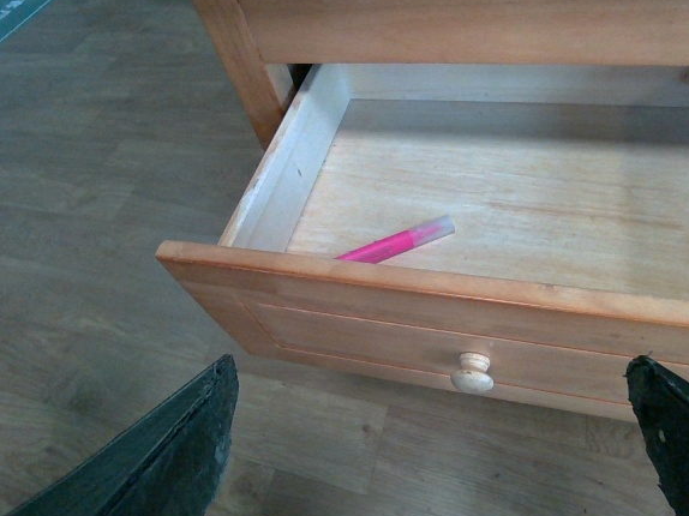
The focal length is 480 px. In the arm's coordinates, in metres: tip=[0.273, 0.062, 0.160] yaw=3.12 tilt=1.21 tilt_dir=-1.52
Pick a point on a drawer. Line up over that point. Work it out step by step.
Drawer: pixel (504, 322)
Spot straight below the gripper: below the image
Offset right in the image ≈ 0.031 m
Offset up in the image ≈ 0.083 m
Image right, in the arm's axes = (cos(yaw), sin(yaw)) = (cos(3.12), sin(3.12)) = (-1.000, 0.022)
Image up, in the arm's axes = (-sin(yaw), cos(yaw)) = (-0.022, -1.000)
Move = offset right × image right + offset up × image up = 0.031 × (-1.000, 0.022) + 0.083 × (-0.022, -1.000) = (-0.033, -0.082) m
Goal = tip + move = (0.273, 0.062) + (-0.033, -0.082) = (0.240, -0.020) m
Length of the move = √((-0.033)² + (-0.082)²) = 0.088 m
Already lined up (within 0.02 m)? 0.088 ≥ 0.02, so no
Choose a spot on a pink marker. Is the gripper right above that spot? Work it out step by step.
Pink marker: pixel (396, 243)
Spot straight below the gripper: below the image
Offset right in the image ≈ -0.033 m
Offset up in the image ≈ 0.199 m
Image right, in the arm's axes = (cos(yaw), sin(yaw)) = (cos(3.12), sin(3.12)) = (-1.000, 0.022)
Image up, in the arm's axes = (-sin(yaw), cos(yaw)) = (-0.022, -1.000)
Move = offset right × image right + offset up × image up = -0.033 × (-1.000, 0.022) + 0.199 × (-0.022, -1.000) = (0.029, -0.200) m
Goal = tip + move = (0.273, 0.062) + (0.029, -0.200) = (0.302, -0.138) m
Length of the move = √(0.029² + (-0.200)²) = 0.202 m
Lined up (within 0.02 m)? 0.202 ≥ 0.02, so no
